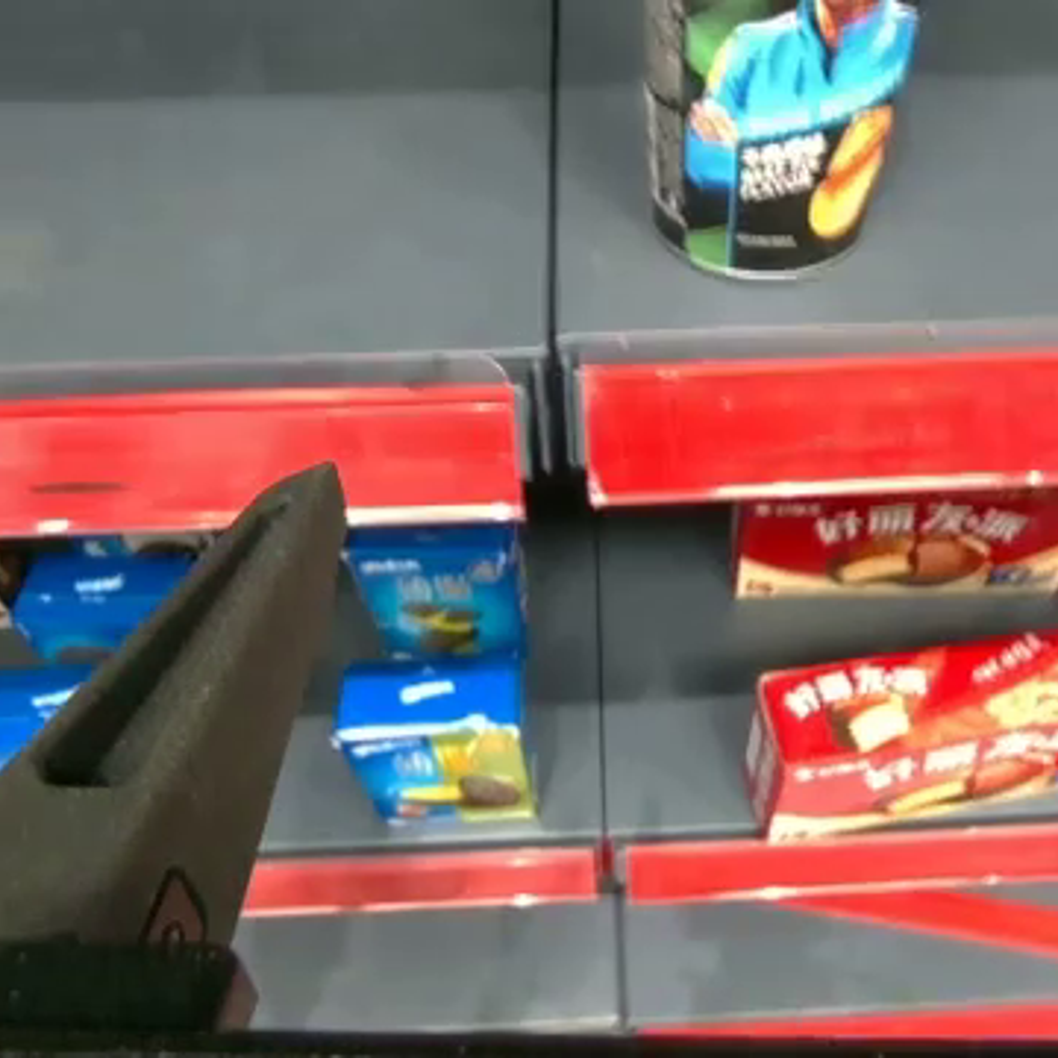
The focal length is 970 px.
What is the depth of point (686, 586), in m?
0.682
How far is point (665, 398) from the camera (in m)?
0.278
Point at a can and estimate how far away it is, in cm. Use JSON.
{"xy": [777, 74], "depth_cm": 24.7}
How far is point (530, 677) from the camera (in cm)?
64.5
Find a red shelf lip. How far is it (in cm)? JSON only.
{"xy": [142, 459], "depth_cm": 27.0}
